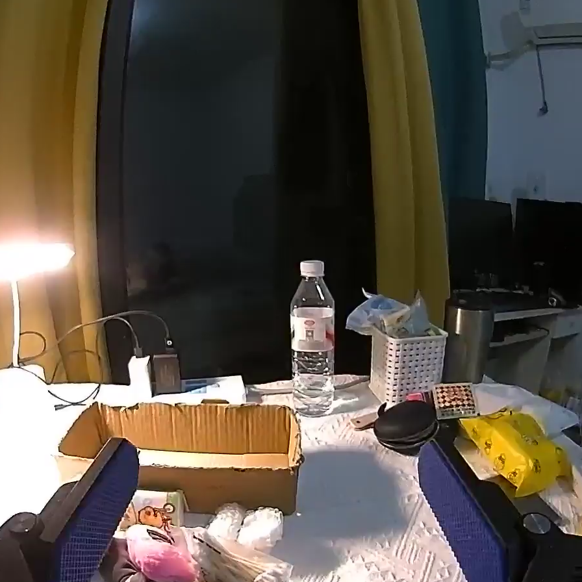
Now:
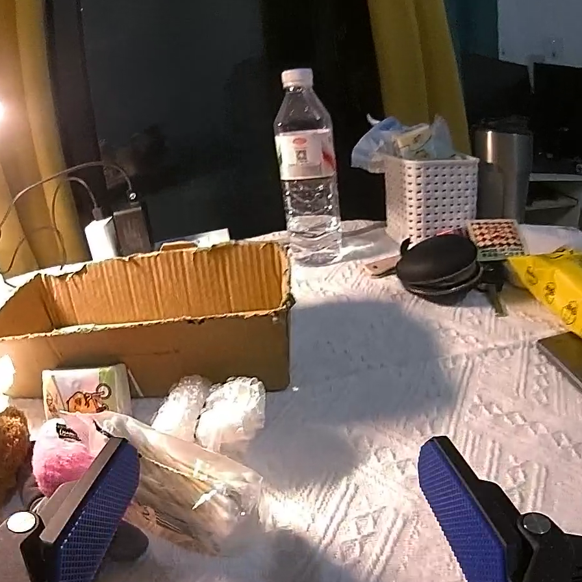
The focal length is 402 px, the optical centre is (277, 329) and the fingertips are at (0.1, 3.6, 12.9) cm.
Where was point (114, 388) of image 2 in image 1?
[176, 507]
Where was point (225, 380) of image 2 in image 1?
[256, 508]
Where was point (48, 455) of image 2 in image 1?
[149, 550]
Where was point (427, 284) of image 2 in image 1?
[395, 441]
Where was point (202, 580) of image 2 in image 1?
out of view
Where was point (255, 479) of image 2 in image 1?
[288, 566]
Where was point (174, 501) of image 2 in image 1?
[239, 578]
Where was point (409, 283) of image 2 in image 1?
[382, 439]
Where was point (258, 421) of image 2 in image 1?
[278, 535]
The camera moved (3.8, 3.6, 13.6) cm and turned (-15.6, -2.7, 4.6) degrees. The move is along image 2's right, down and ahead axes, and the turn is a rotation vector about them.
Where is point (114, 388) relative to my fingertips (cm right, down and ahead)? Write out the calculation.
Same point in image 1: (176, 507)
Lens distortion: large, but it mostly cancels out here
Without the rotation = (176, 507) rotated by (15.6, 2.7, -4.6) degrees = (212, 393)
Parallax in x = 212 - 114 = 98 px
Pixels from centre = 212 - 277 = -65 px
Depth = (focal length * move right - pixels from centre * move ahead) / parallax = (402 * 3.8 - (-65) * 13.6) / 98 = (1527.6 - (-884)) / 98 = 2411.6 / 98 = 24.6 cm
Right of the camera: about -10.7 cm
Down from the camera: about 3.9 cm
From the fingertips = (right, down, depth) - fingertips = (-10.7, 3.9, 24.6) - (0.1, 3.6, 12.9) = (-10.8, 0.3, 11.7) cm
Would the fingertips close on that exact spot? no
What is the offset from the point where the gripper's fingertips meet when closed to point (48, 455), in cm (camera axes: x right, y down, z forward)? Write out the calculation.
Same point in image 1: (149, 550)
Lens distortion: too large to triangulate
Estimated depth: about 16.8 cm
Right of the camera: about -11.3 cm
Down from the camera: about 6.2 cm
From the fingertips = (right, down, depth) - fingertips = (-11.3, 6.2, 16.8) - (0.1, 3.6, 12.9) = (-11.4, 2.6, 3.9) cm
Would the fingertips close on that exact spot? no
